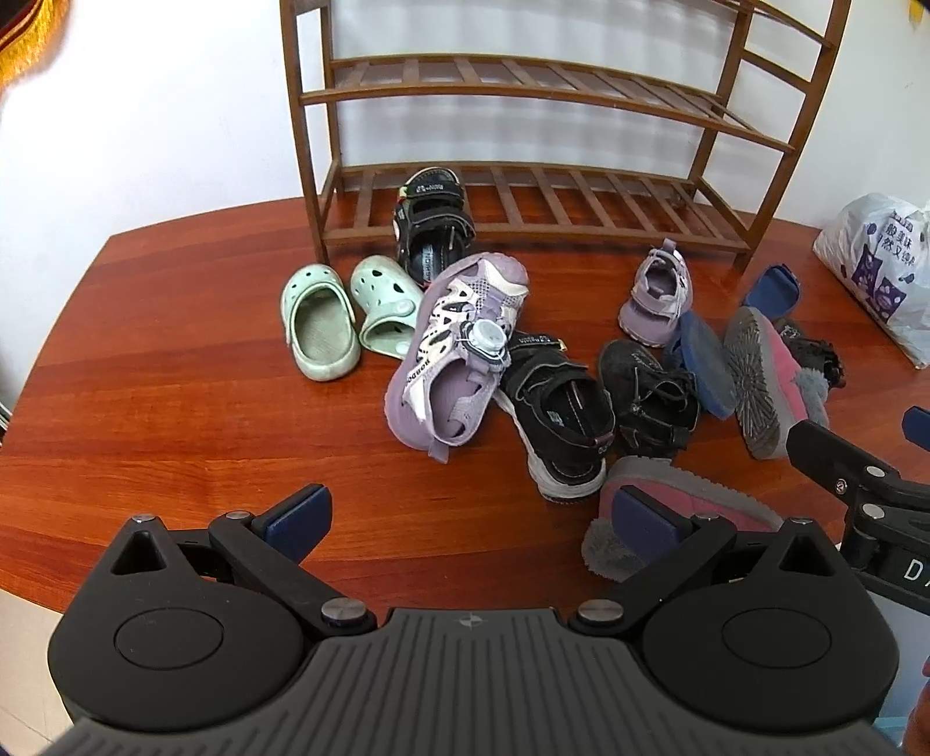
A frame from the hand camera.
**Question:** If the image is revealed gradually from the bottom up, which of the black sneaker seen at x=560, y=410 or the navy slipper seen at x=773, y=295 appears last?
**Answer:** The navy slipper.

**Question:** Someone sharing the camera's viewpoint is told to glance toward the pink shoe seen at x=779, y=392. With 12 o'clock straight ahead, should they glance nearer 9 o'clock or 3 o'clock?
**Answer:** 3 o'clock.

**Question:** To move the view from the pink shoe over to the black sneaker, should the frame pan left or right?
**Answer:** Left.

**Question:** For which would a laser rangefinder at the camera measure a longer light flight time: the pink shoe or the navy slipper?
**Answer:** The navy slipper.

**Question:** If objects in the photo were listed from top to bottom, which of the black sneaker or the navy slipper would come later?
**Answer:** The black sneaker.

